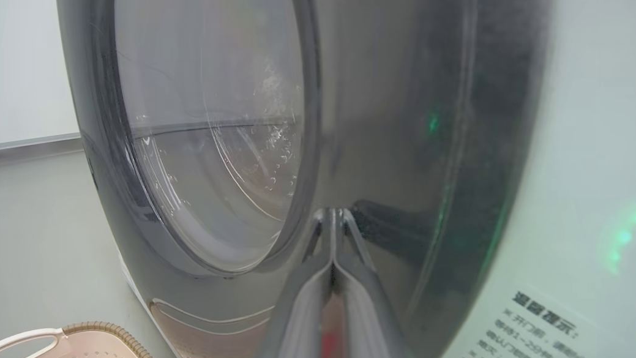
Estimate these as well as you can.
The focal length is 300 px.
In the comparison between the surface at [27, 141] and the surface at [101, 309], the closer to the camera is the surface at [101, 309].
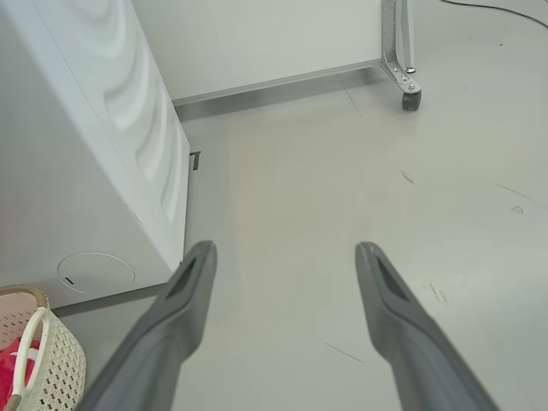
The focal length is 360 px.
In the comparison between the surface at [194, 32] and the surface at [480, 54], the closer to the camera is the surface at [194, 32].
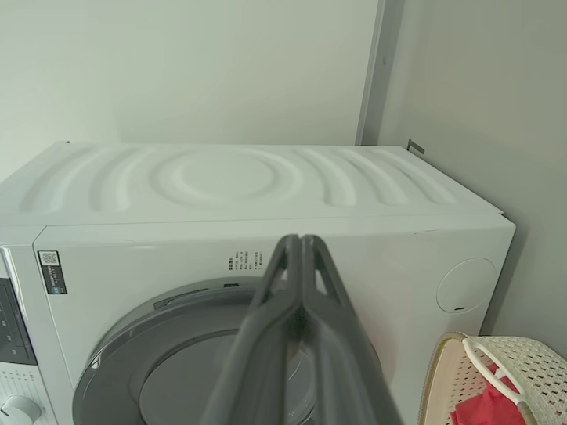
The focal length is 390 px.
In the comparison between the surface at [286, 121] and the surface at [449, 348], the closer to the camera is the surface at [449, 348].
